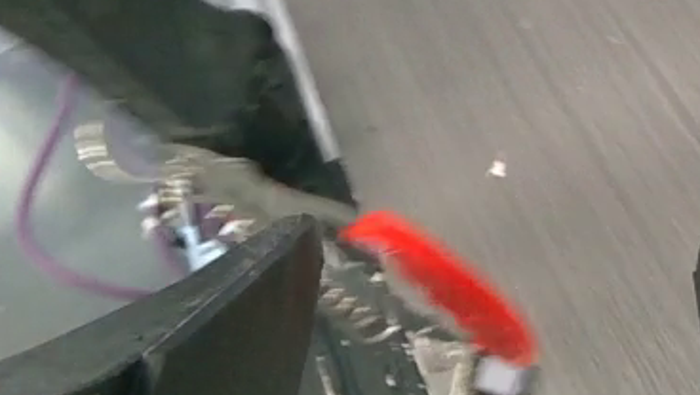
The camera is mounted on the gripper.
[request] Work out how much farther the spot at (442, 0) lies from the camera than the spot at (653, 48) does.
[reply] about 95mm
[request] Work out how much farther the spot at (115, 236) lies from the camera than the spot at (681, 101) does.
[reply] about 152mm
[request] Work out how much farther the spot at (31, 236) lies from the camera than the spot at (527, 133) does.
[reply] about 147mm
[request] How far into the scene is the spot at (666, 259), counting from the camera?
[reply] about 486mm
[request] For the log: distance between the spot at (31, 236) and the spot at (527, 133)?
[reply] about 402mm
